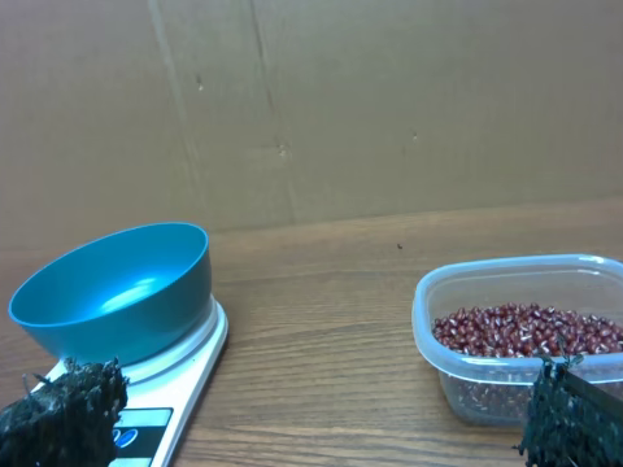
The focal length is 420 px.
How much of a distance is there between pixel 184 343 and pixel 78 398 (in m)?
0.299

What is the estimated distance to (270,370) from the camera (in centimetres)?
37.2

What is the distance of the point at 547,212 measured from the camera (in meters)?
0.542

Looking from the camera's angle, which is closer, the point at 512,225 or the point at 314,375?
the point at 314,375

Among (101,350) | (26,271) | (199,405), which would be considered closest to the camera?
(101,350)

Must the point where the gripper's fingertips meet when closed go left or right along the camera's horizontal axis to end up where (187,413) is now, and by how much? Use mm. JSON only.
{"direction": "left", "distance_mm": 98}

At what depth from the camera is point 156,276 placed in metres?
0.455

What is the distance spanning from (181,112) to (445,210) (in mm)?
409

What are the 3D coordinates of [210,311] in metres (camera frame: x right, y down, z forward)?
(-0.093, 0.073, 0.397)

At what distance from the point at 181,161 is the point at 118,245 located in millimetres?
235

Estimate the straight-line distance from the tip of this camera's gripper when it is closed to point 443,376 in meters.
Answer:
0.207

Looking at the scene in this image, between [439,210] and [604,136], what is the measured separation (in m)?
0.231

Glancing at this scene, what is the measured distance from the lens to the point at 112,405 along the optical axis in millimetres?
93

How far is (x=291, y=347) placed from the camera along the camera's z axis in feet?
1.299

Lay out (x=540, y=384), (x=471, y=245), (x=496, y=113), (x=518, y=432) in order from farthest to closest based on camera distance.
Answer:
(x=496, y=113), (x=471, y=245), (x=518, y=432), (x=540, y=384)

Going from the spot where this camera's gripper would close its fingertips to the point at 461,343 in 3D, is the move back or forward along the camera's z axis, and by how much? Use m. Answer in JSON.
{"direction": "forward", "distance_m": 0.205}

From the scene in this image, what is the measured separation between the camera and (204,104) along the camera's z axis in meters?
0.606

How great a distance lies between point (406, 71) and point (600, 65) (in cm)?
23.5

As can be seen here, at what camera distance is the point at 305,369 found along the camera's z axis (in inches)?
14.40

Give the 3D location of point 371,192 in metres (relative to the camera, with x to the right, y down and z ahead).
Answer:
(0.090, -0.060, 0.619)

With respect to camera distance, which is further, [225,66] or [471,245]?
[225,66]

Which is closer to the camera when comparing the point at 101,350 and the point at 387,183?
the point at 101,350

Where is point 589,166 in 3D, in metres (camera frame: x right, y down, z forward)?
(0.376, -0.090, 0.549)

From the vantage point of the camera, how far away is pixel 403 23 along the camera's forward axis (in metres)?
0.518

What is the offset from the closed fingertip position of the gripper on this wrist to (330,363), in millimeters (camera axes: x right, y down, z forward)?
(13, 79, 271)

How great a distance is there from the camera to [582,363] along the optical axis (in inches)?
8.82

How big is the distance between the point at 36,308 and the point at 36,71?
0.424 meters
